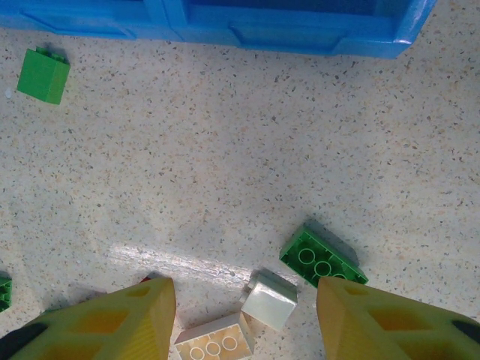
**If the cream studded brick @ (x=213, y=340) is nudged a bit to the right in the camera view, does the horizontal gap between it and the green oblong brick @ (x=325, y=259) shrink?**
yes

**Which side of the green oblong brick @ (x=325, y=259), left or right in the image, would need padding to protect it from a sideways knock against the cream studded brick @ (x=213, y=340)?**
left

